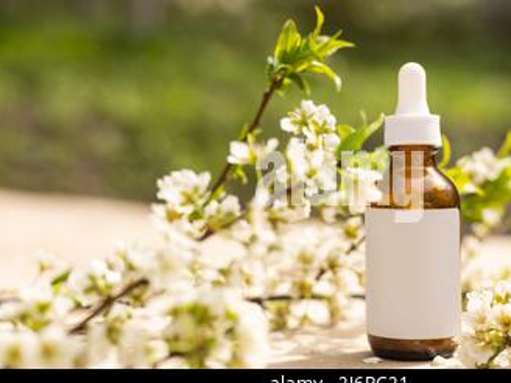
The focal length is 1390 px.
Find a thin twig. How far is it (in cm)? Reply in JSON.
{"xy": [250, 130], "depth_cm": 51.0}
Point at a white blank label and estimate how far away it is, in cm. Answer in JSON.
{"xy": [413, 273], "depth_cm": 49.5}
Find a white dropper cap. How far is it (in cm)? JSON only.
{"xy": [412, 112], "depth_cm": 50.1}
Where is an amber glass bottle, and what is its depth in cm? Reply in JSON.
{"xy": [413, 237], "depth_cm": 49.5}
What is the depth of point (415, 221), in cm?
49.6
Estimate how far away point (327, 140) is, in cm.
48.8
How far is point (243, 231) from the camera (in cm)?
47.8
